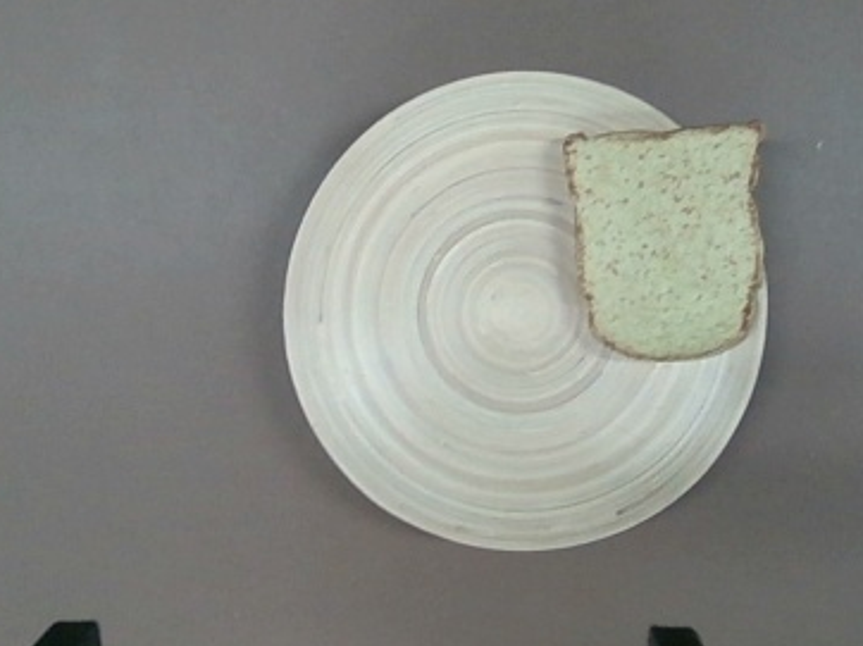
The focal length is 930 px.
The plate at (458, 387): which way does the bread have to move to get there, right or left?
left
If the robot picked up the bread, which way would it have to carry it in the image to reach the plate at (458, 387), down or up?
down
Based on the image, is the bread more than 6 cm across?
Yes.
